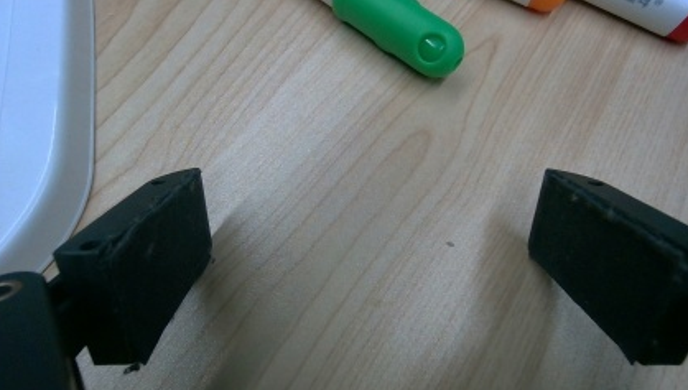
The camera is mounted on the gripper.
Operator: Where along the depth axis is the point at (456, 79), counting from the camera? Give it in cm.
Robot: 12.0 cm.
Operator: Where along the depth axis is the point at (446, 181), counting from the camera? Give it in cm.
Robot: 10.5 cm.
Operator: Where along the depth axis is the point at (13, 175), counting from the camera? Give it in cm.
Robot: 9.4 cm.
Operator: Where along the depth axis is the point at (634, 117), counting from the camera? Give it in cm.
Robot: 11.4 cm.
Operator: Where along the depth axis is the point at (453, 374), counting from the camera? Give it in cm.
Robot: 8.5 cm.
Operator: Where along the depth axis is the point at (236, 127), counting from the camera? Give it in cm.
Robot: 11.2 cm.
